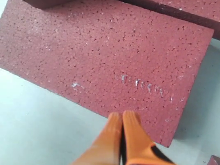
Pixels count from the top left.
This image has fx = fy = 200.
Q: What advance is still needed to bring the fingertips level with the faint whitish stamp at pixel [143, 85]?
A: 7.7 centimeters in the pointing direction.
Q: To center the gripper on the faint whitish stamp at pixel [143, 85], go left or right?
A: Right, judging by the image.
